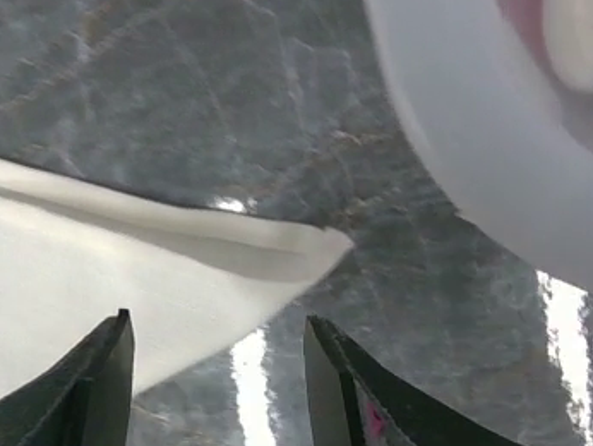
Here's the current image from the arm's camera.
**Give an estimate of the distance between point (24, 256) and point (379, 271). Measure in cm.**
11.9

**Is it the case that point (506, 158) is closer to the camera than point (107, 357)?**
Yes.

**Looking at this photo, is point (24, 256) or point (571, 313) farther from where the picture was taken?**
point (24, 256)

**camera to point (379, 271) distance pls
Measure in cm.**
19.3

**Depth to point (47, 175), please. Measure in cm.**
21.5

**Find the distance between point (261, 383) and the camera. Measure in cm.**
20.6

